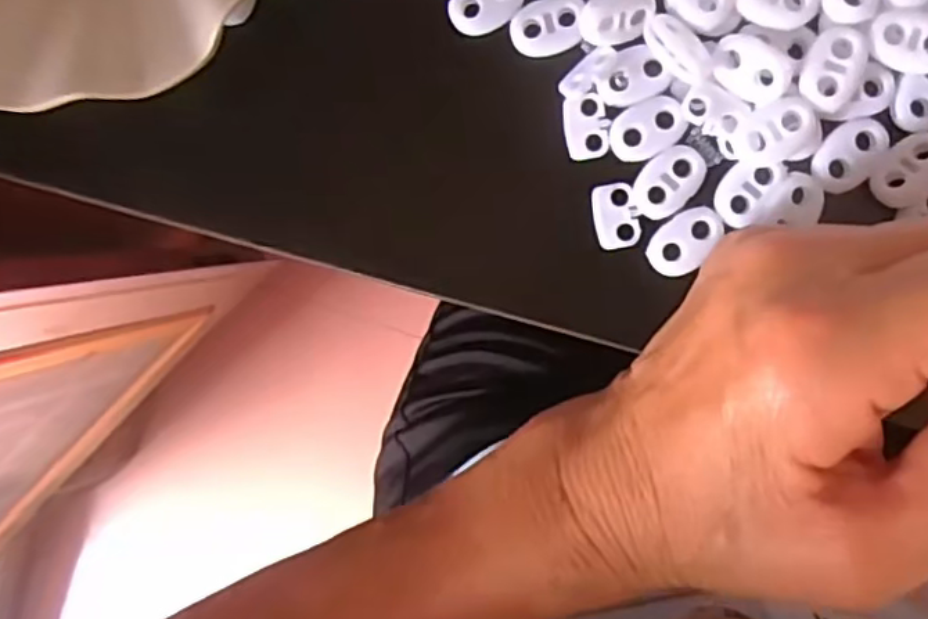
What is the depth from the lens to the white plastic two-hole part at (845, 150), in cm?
21.8
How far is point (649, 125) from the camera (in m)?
0.221
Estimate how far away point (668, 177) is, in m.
0.221
